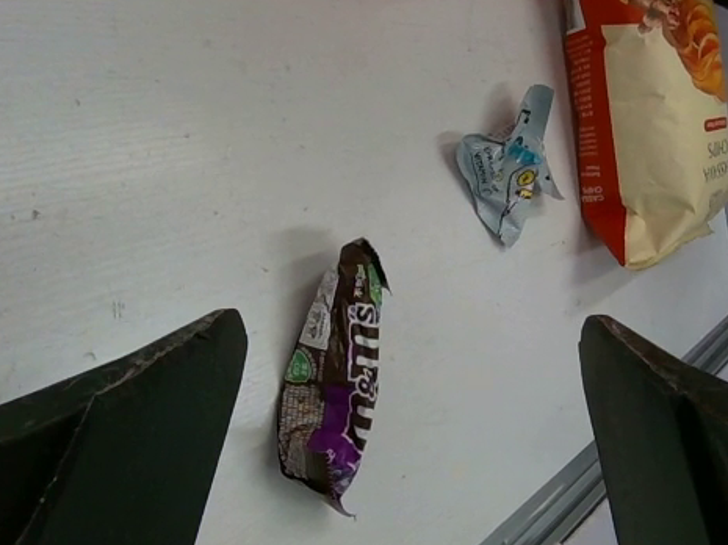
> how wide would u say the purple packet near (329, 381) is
1.6 in
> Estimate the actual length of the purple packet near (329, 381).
4.3 in
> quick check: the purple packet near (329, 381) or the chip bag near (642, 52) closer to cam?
the purple packet
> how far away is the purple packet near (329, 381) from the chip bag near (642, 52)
12.2 in
